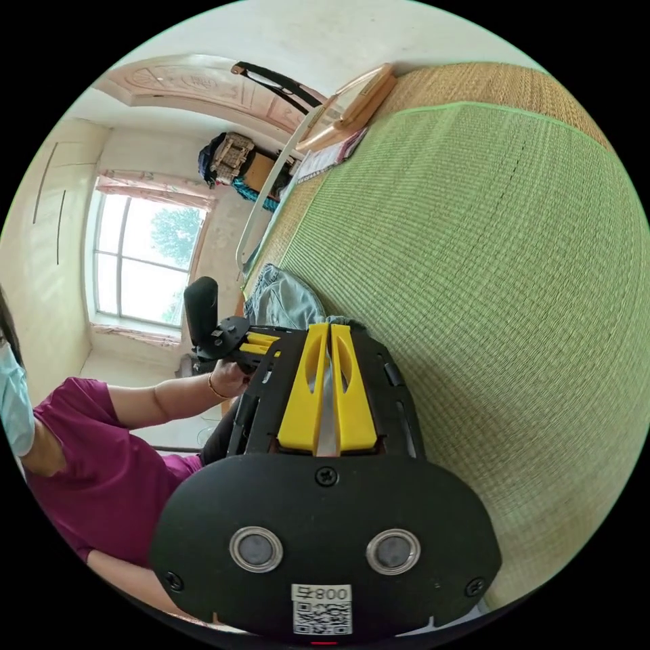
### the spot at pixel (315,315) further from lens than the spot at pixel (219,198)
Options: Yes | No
No

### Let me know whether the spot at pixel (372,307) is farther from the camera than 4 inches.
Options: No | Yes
Yes

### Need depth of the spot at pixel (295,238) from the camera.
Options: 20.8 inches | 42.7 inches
20.8 inches

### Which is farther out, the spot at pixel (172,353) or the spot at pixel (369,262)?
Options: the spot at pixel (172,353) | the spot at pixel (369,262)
the spot at pixel (172,353)

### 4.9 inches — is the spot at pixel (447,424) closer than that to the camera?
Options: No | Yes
No

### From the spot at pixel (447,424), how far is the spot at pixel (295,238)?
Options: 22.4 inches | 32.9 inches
22.4 inches

